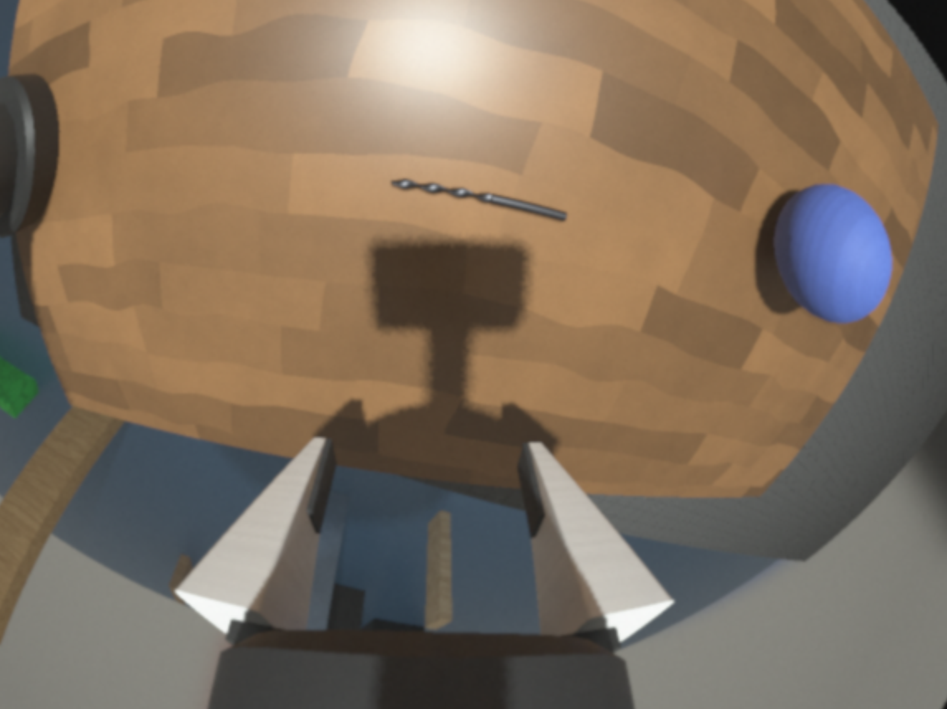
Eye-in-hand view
The distance from the fingertips to the drill bit is 3.5 in.
From the hand's current position, pixel 751,319 is to the right.
In the pointing direction, the distance still to close between the jaws and pixel 623,118 is 2.1 in.
Looking at the ball and pixel 480,261, the one closer to the robot's fingers is pixel 480,261.
Horizontally, pixel 623,118 is offset from the gripper to the right.
Ignoring sideways offset, pixel 751,319 is ahead of the fingertips along the gripper's pointing direction by 2.1 in.
